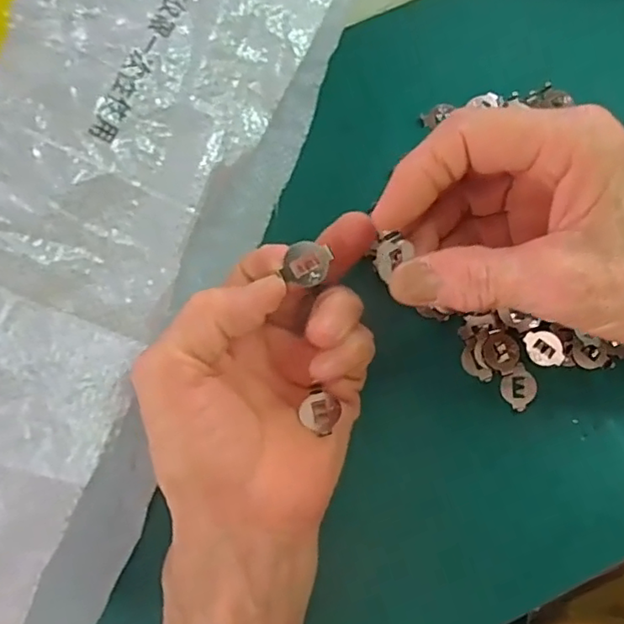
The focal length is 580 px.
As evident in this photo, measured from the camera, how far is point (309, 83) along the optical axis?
303 millimetres

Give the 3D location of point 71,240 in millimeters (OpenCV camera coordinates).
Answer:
(-83, -26, 242)

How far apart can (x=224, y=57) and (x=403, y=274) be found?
0.407 ft

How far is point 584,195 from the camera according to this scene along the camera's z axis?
169 mm

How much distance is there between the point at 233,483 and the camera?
210mm

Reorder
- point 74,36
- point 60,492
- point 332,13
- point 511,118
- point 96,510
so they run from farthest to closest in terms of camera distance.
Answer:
point 332,13
point 96,510
point 74,36
point 60,492
point 511,118

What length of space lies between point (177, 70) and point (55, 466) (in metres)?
0.15

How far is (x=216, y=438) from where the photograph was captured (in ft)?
0.69

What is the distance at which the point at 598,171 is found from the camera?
165 millimetres

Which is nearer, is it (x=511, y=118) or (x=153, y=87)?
(x=511, y=118)

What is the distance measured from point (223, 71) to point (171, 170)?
0.152 feet

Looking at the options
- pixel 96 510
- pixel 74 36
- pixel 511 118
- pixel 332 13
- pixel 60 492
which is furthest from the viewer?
pixel 332 13

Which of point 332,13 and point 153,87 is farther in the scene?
point 332,13

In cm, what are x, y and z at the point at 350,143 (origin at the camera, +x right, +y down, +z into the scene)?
(2.4, -8.9, 31.1)

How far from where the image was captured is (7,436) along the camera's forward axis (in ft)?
0.73

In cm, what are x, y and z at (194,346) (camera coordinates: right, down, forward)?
(-3.7, 1.2, 21.5)

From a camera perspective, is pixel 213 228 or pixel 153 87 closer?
pixel 153 87

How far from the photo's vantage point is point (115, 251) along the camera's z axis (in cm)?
24.7

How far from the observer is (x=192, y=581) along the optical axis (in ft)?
0.70

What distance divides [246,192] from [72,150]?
8.3 cm

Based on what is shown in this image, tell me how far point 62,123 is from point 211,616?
0.18 metres

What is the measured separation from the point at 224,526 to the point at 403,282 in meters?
0.10

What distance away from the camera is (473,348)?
0.857 ft
